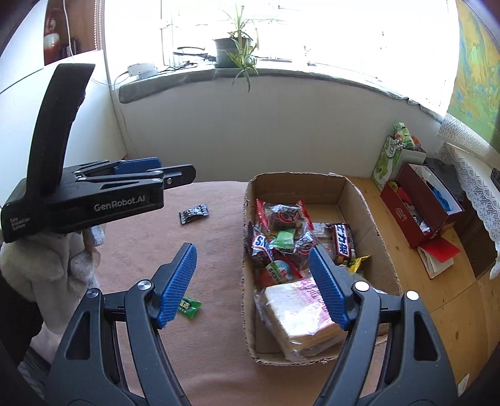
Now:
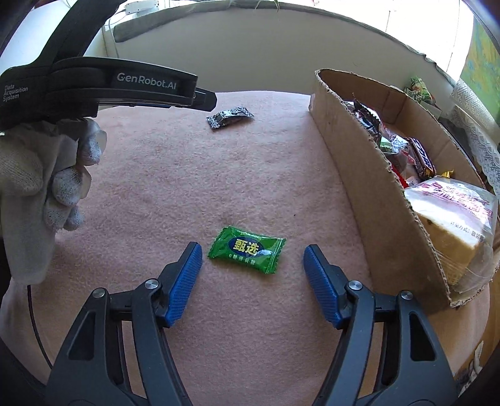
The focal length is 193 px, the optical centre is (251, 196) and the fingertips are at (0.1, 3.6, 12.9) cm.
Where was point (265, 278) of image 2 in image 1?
[190, 320]
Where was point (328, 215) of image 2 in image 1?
[234, 292]
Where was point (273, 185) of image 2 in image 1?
[207, 270]
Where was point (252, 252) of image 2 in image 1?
[185, 307]
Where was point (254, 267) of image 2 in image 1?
[185, 314]
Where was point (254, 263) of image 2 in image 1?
[185, 312]
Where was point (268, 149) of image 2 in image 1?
[211, 243]
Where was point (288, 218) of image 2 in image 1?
[210, 291]
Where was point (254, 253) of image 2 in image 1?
[186, 307]
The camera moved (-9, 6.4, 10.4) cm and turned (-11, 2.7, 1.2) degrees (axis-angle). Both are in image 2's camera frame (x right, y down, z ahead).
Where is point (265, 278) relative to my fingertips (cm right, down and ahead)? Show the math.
In image 1: (190, 320)
Lens distortion: too large to triangulate
Depth ≈ 11.2 cm
Right of the camera ≈ 0.9 cm
Down from the camera ≈ 5.1 cm
From the fingertips = (right, down, depth) - fingertips = (0.9, 5.1, 11.2) - (0.1, 3.6, 12.9) = (0.8, 1.5, -1.7) cm
Would the fingertips close on that exact spot? yes
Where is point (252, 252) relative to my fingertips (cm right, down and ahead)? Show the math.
In image 1: (185, 307)
Lens distortion: too large to triangulate
Depth ≈ 11.5 cm
Right of the camera = (x - centre x) × depth / focal length = (252 - 251) × 11.5 / 193 = 0.1 cm
Down from the camera = (y - centre y) × depth / focal length = (252 - 196) × 11.5 / 193 = 3.3 cm
From the fingertips = (right, down, depth) - fingertips = (0.1, 3.3, 11.5) - (0.1, 3.6, 12.9) = (0.0, -0.3, -1.4) cm
Would the fingertips close on that exact spot? yes
